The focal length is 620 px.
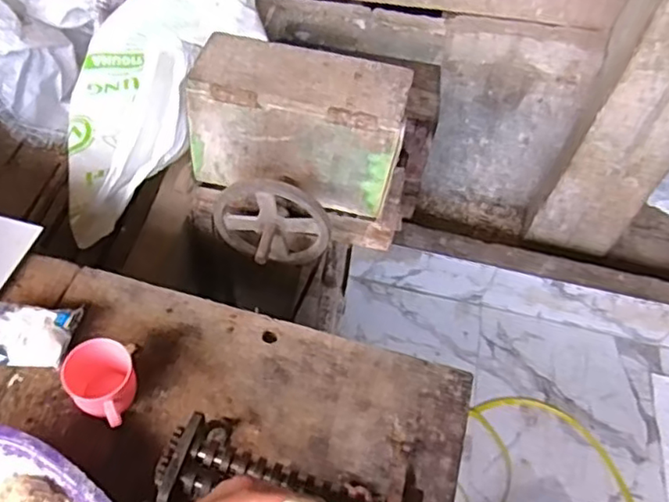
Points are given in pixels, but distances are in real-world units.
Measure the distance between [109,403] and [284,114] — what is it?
21.52 inches

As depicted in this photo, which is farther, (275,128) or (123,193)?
(123,193)

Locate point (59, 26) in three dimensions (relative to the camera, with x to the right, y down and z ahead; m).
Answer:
(-0.701, -0.569, 1.537)

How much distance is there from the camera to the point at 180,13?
4.830ft

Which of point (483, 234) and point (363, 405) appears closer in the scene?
point (363, 405)

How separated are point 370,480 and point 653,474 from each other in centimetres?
124.0

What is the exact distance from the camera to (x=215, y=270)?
1264 millimetres

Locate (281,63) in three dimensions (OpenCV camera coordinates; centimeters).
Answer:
(-8.8, -30.4, 101.5)

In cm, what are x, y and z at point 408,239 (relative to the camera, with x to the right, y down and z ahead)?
(19.9, -3.0, 174.1)

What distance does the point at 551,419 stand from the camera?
1.668m

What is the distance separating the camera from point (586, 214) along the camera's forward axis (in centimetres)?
190.3

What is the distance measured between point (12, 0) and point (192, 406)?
132.2 cm

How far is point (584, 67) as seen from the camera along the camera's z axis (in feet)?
5.775

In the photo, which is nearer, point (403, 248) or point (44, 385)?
point (44, 385)

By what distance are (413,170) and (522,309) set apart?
1.698 ft

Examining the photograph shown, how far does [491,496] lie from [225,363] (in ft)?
3.343

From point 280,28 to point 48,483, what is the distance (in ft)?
4.524

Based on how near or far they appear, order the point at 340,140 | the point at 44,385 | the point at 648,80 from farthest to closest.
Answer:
1. the point at 648,80
2. the point at 340,140
3. the point at 44,385

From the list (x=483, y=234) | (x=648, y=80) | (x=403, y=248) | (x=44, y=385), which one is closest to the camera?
(x=44, y=385)

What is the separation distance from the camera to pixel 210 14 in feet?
4.882

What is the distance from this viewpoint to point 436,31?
1.693 m

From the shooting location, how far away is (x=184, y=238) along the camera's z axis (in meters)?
1.192

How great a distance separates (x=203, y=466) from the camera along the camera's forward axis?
0.427 meters
